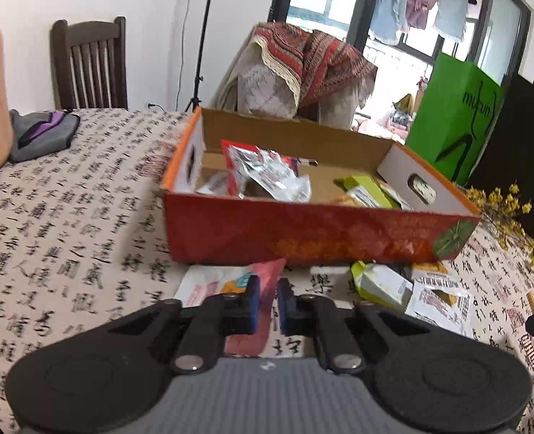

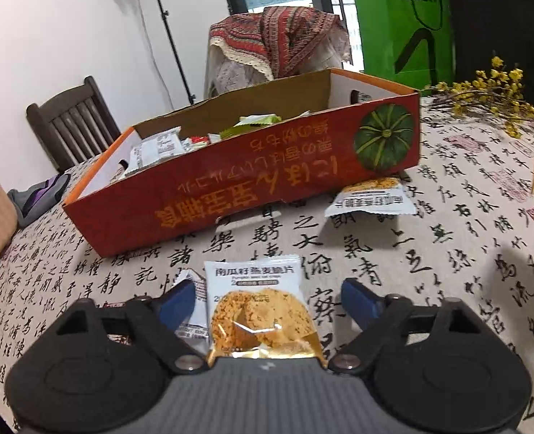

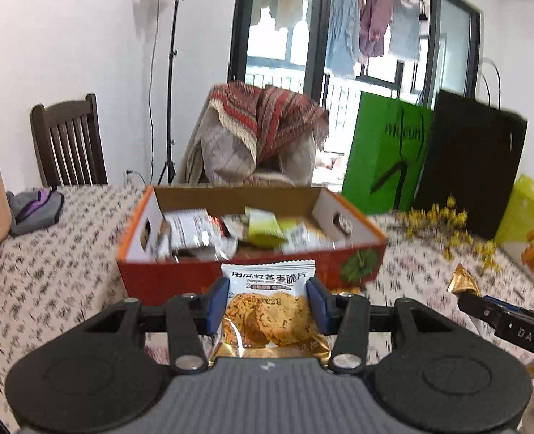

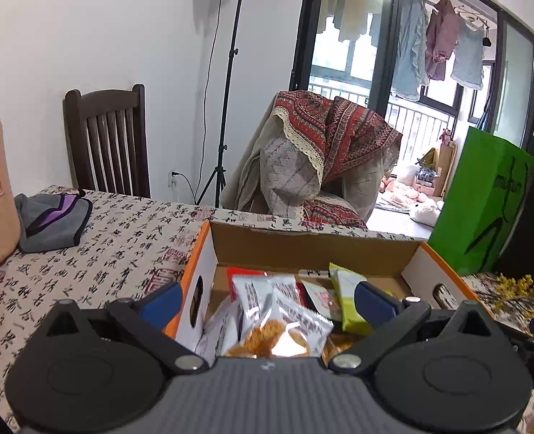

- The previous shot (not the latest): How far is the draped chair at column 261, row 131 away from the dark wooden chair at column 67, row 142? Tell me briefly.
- roughly 76.2cm
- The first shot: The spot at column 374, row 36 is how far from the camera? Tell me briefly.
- 192.9cm from the camera.
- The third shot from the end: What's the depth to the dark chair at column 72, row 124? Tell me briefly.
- Estimated at 73.9cm.
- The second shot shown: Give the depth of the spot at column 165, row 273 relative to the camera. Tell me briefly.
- About 20.9cm.
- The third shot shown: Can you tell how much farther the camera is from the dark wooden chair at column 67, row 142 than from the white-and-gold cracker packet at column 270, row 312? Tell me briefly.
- By about 62.0cm.
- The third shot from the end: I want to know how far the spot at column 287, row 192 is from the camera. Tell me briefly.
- The spot at column 287, row 192 sits about 21.9cm away.
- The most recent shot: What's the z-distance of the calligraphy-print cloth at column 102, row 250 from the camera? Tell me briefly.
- Looks like 35.3cm.
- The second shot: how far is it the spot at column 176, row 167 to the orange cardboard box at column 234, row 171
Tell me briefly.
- It comes to 4.4cm.
